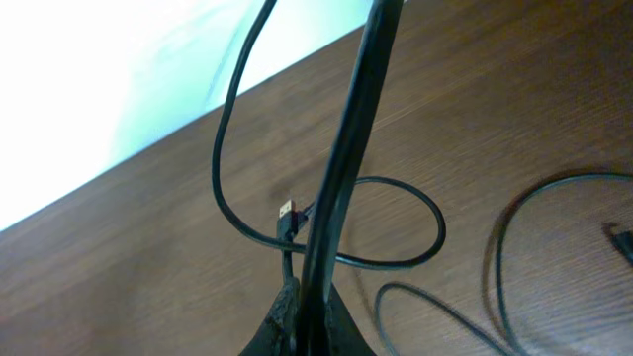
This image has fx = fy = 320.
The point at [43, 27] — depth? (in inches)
11.3 in
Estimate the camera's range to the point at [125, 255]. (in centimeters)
45.2 cm
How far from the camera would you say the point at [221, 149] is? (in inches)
17.8 in
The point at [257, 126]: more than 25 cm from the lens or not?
Yes
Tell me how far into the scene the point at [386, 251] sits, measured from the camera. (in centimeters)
35.2 cm
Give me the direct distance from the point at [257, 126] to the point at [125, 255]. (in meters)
0.263 m
